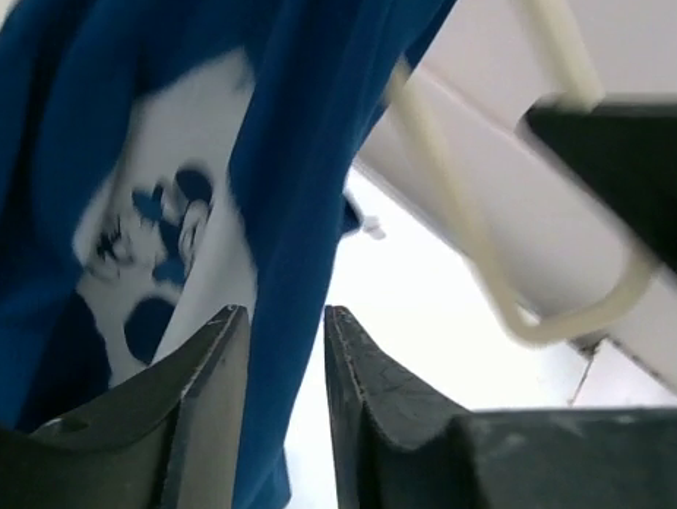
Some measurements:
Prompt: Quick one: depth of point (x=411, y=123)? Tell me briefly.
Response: Roughly 23.7 cm from the viewpoint.

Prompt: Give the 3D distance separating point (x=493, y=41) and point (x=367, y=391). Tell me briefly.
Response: ~71.9 cm

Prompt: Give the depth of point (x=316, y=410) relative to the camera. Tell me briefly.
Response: The camera is 52.3 cm from point (x=316, y=410).

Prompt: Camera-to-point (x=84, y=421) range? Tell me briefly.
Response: 7.1 cm, roughly.

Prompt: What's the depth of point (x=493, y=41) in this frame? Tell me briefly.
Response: Point (x=493, y=41) sits about 72.0 cm away.

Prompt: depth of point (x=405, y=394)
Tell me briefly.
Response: I'd estimate 8.7 cm.

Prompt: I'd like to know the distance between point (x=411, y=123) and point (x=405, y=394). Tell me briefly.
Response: Roughly 16.9 cm.

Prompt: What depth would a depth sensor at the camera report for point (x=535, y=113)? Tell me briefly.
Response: Approximately 22.4 cm.

